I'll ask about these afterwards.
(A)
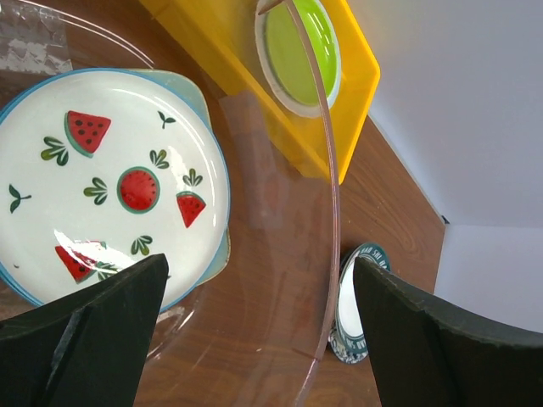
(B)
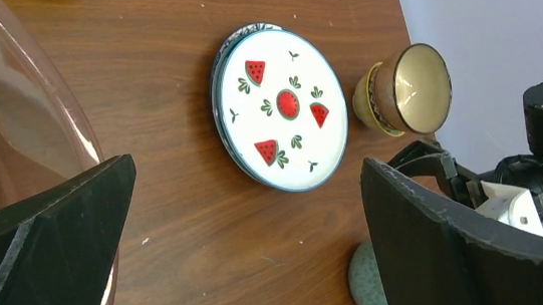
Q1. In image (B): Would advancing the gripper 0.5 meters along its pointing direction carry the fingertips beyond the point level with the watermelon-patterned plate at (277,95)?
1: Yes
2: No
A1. 1

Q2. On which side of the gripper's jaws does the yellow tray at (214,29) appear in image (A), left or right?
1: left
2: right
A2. 1

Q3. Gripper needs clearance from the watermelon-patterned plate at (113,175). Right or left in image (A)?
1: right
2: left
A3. 1

